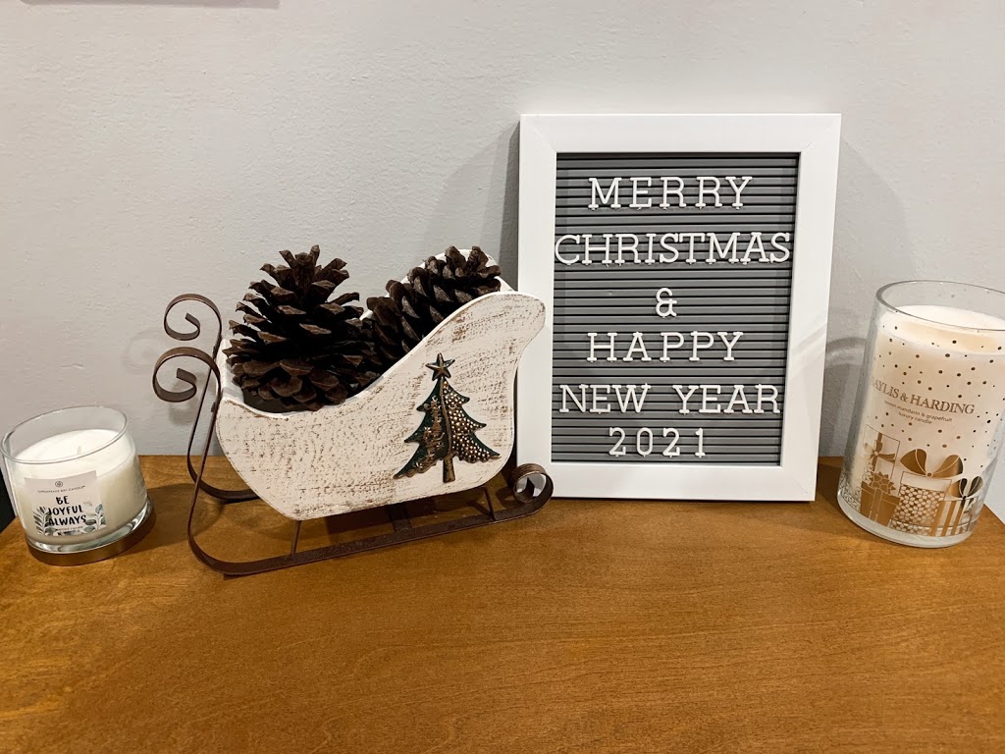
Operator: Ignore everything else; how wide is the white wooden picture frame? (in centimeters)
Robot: approx. 21.0cm
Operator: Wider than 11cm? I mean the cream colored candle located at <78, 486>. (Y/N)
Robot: N
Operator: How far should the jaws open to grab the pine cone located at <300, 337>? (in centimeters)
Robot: approx. 9.2cm
